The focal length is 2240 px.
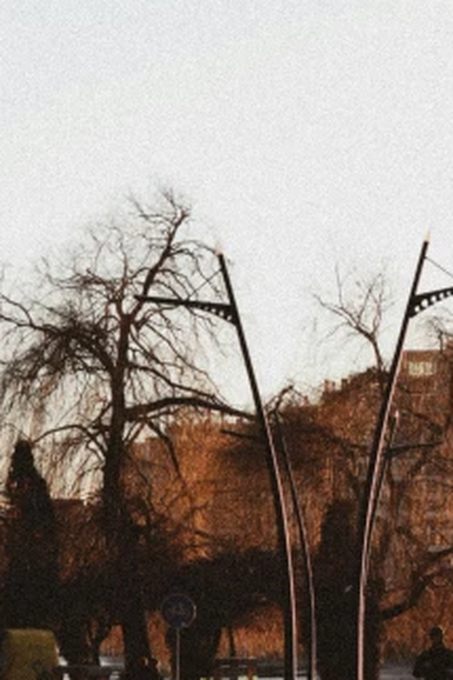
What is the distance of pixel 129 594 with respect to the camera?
49.7 m

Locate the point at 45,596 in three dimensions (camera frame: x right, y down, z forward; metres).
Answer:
(-4.44, 6.29, 54.77)

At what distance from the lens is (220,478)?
50.1 metres

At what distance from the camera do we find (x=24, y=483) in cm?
4588

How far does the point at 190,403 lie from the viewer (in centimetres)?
4943

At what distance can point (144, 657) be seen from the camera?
54.5 metres

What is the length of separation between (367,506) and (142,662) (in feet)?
84.6

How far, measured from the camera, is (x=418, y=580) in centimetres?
4852

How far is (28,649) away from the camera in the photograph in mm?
47588

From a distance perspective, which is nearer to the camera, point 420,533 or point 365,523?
point 365,523

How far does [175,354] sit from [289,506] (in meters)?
4.35

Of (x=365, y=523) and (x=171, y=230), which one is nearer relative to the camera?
(x=365, y=523)

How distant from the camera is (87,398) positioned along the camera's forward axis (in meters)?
47.5

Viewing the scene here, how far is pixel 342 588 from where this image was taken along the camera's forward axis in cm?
5291

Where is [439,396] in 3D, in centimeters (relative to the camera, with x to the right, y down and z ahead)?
(466, 125, 4893)

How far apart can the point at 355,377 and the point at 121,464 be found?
5.77m

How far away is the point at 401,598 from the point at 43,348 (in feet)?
32.3

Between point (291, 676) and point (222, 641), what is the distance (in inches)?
1427

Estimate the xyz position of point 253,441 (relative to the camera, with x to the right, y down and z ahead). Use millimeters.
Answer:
(607, 2243, 49611)

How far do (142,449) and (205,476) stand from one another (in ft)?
6.19
